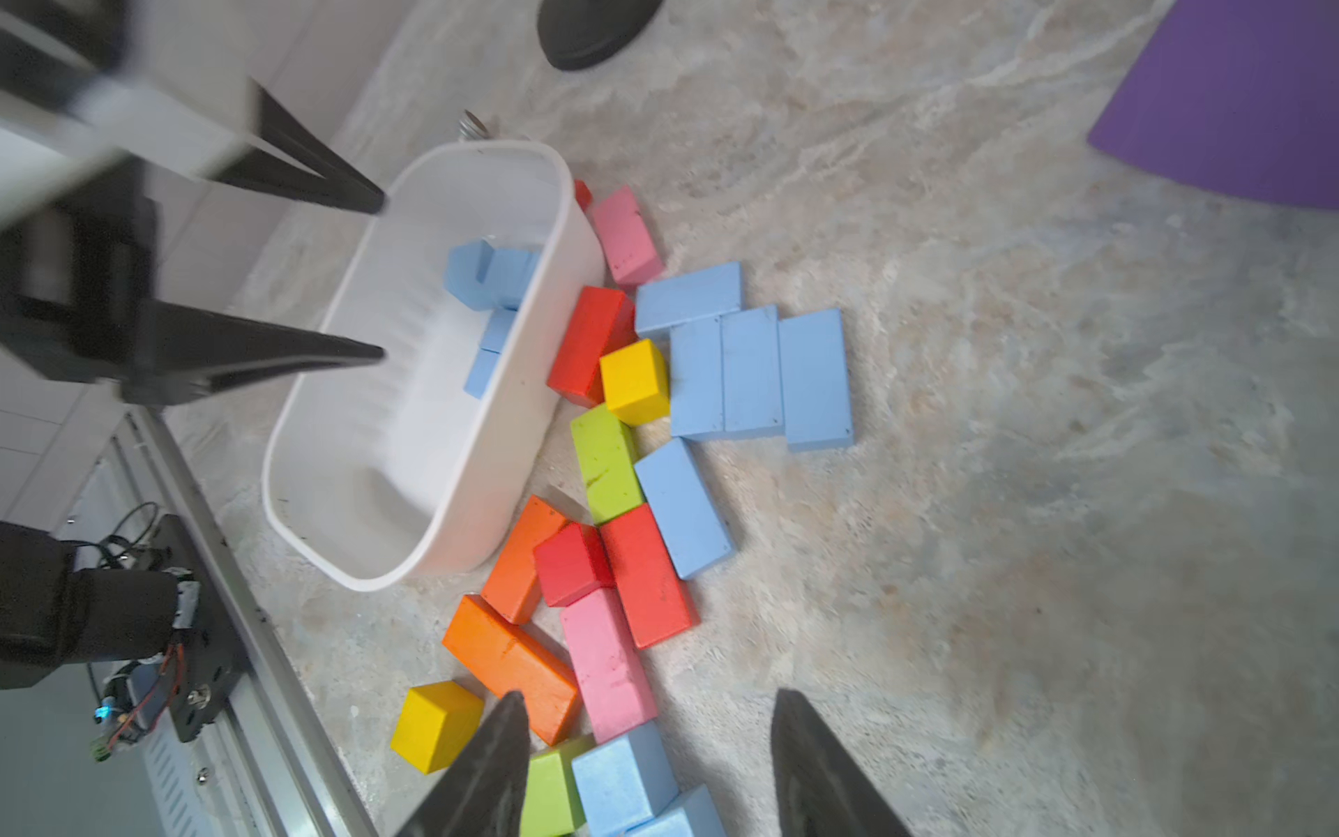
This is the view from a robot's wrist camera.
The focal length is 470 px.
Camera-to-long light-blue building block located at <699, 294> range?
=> 10.3 inches.
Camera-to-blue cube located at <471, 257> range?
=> 12.5 inches.
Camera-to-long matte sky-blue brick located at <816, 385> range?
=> 8.8 inches.
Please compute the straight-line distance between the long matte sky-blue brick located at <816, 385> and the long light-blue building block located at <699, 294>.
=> 3.2 inches.
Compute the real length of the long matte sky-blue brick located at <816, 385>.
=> 2.5 inches.
